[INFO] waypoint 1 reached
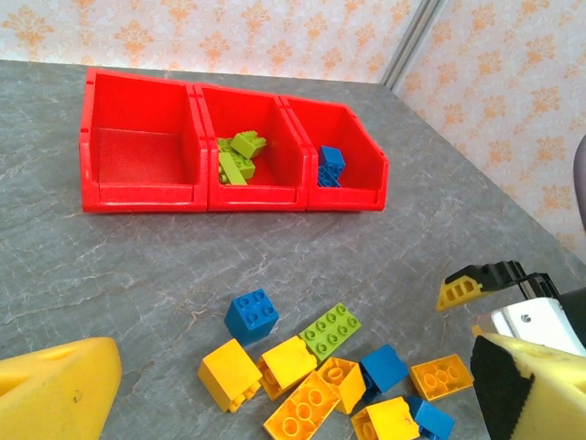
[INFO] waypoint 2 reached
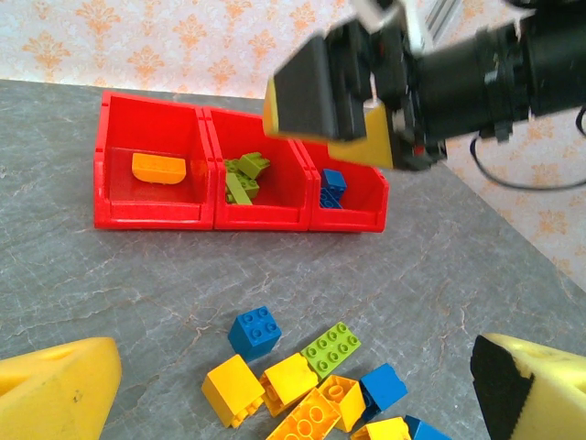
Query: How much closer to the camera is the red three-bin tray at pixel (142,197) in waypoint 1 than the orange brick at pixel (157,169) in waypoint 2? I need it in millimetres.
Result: 83
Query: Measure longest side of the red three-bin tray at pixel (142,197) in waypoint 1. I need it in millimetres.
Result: 360
